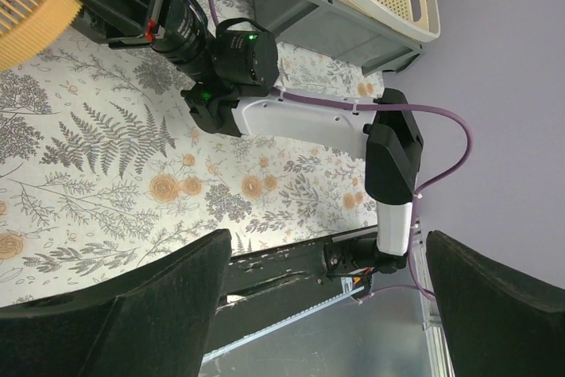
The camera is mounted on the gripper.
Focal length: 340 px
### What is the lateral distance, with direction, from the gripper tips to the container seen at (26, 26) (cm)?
left 21.5 cm

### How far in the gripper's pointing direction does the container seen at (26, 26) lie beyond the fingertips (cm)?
16.0 cm

